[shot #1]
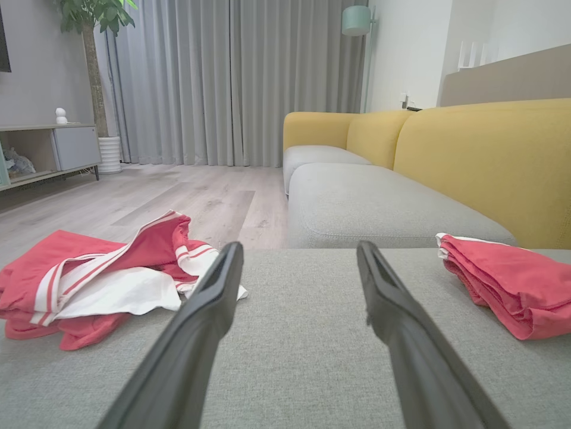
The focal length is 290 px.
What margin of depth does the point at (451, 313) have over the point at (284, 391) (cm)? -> 8.5
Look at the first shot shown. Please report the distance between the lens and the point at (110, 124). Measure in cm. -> 356.0
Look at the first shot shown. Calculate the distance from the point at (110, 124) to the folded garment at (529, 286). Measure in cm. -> 418.5
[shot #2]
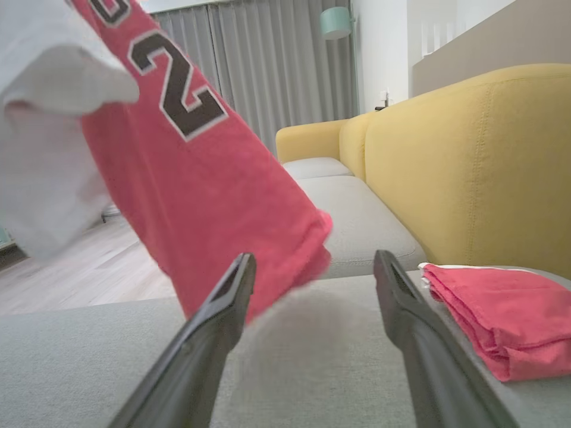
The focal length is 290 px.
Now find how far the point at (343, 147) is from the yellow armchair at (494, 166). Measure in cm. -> 199.3
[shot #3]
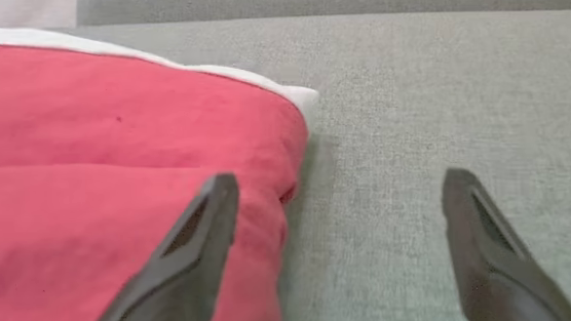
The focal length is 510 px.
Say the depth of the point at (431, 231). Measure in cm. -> 17.9
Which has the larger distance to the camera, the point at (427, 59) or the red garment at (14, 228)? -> point at (427, 59)
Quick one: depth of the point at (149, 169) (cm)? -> 15.3
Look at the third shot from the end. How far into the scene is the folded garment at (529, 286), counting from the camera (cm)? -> 28.0
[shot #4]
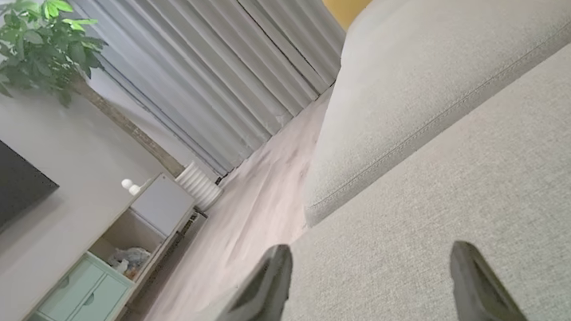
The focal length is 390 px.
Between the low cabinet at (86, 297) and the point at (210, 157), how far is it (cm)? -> 221.0
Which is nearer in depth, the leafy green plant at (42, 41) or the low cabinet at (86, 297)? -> low cabinet
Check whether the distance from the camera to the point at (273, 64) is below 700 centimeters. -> yes
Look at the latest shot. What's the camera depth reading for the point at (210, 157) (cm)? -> 427.7
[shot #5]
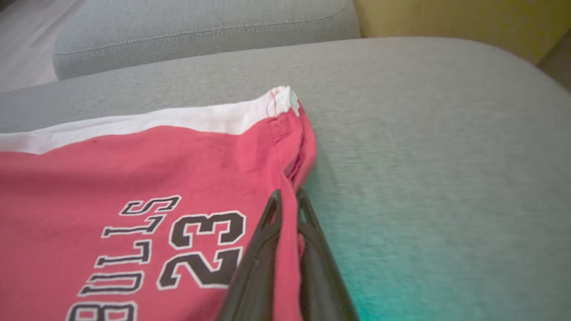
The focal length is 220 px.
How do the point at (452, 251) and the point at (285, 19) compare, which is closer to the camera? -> point at (452, 251)
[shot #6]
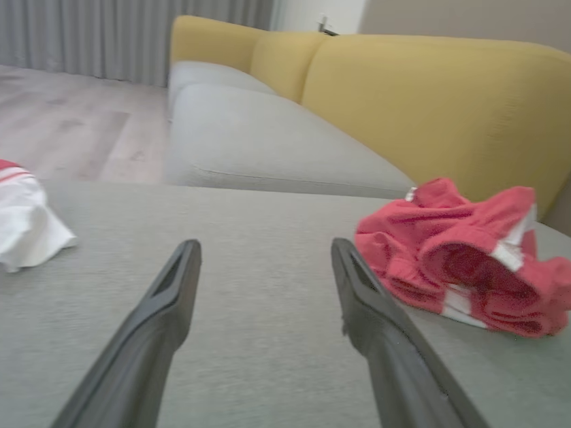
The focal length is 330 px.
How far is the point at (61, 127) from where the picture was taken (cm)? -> 162.6
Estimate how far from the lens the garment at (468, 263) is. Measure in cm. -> 27.6
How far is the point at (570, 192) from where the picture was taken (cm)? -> 84.2
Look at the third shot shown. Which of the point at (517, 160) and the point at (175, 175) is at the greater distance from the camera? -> point at (517, 160)
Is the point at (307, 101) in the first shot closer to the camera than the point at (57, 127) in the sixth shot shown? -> no
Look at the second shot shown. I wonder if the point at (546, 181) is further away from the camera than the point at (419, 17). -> no
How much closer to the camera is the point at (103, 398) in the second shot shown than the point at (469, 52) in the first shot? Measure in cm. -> 141.4
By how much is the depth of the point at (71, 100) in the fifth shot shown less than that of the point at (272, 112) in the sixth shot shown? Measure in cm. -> 89.6
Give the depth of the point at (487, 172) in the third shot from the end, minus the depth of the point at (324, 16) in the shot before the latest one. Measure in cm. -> -8.0
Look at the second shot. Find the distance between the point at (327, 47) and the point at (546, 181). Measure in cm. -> 341.5
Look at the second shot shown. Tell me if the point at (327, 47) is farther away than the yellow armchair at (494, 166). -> yes
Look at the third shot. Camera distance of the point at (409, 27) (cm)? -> 29.2
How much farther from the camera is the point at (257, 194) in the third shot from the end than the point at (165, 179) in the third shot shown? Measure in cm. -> 245.6
